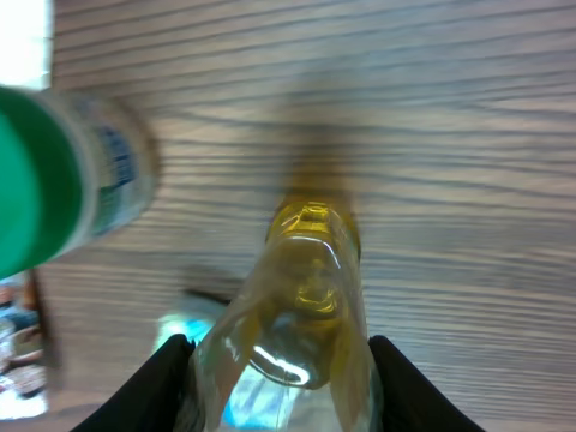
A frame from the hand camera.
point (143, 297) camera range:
8 inches.
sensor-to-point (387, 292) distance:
8 inches.
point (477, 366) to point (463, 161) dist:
4 inches.
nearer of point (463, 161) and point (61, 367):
Point (463, 161).
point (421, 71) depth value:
7 inches.
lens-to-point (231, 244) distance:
8 inches.
